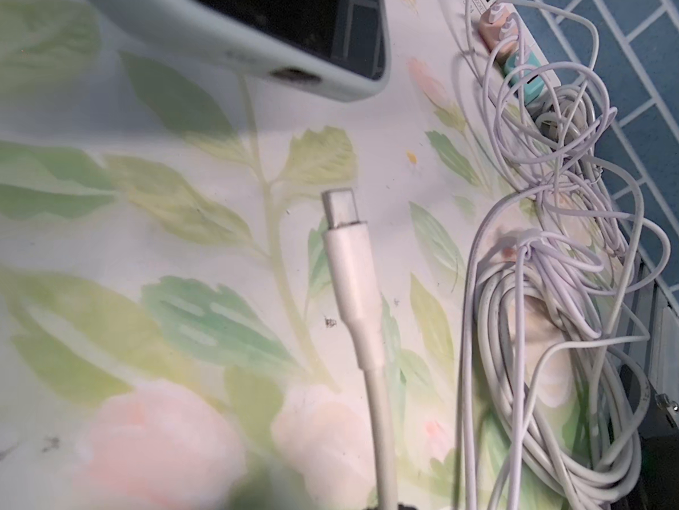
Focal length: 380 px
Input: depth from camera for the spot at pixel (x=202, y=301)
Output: 0.125 metres.
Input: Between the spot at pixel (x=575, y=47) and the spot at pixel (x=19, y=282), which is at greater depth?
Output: The spot at pixel (x=575, y=47).
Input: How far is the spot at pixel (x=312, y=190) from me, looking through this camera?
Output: 0.172 metres.
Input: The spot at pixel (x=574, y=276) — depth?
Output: 0.248 metres.
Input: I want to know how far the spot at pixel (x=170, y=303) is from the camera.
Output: 0.120 metres.
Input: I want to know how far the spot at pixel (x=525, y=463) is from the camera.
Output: 0.171 metres.
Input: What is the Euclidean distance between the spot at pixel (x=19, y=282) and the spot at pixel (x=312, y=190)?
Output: 0.100 metres.
